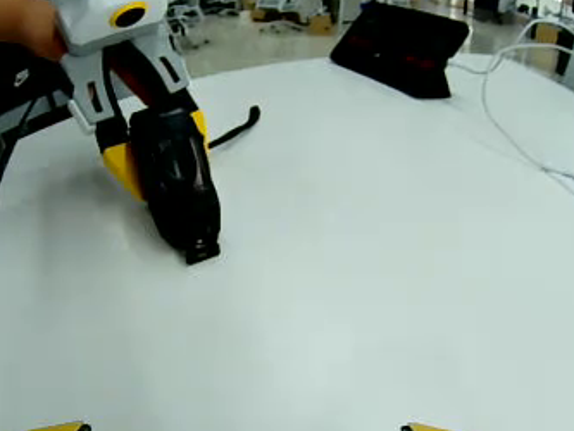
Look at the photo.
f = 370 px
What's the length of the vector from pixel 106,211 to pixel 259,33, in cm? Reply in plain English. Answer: The real-world distance between pixel 106,211 and pixel 259,33 is approximately 408.0 centimetres.
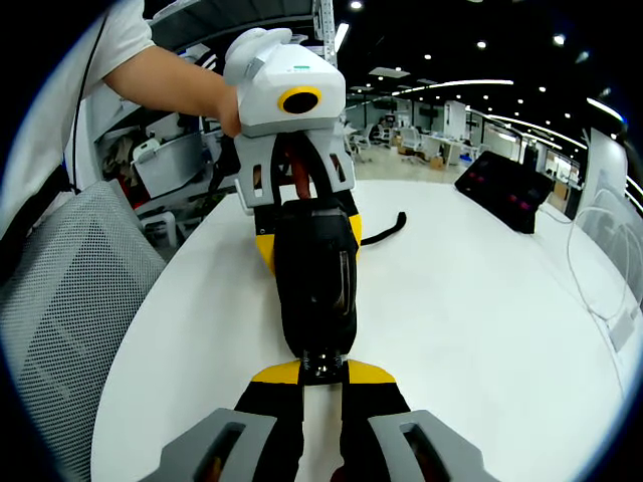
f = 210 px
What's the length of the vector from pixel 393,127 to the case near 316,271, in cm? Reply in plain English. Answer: The real-world distance between pixel 393,127 and the case near 316,271 is approximately 549.5 centimetres.
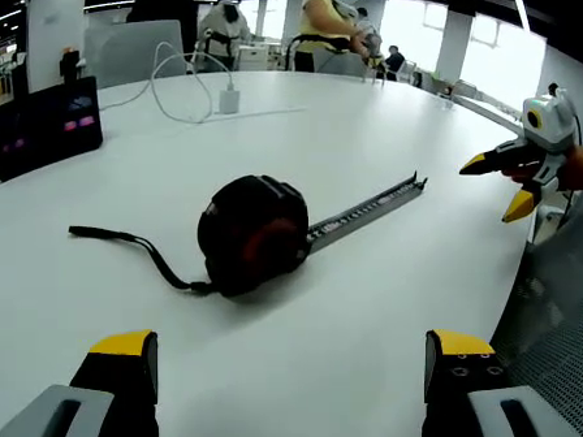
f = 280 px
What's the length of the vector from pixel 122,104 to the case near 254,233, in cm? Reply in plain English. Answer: The real-world distance between pixel 122,104 and the case near 254,233 is approximately 71.2 centimetres.
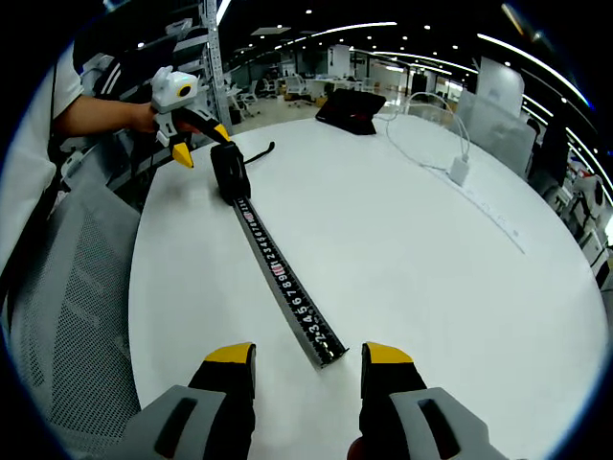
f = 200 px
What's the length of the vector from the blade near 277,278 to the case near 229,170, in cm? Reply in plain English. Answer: The real-world distance between the blade near 277,278 and the case near 229,170 is approximately 17.7 centimetres.
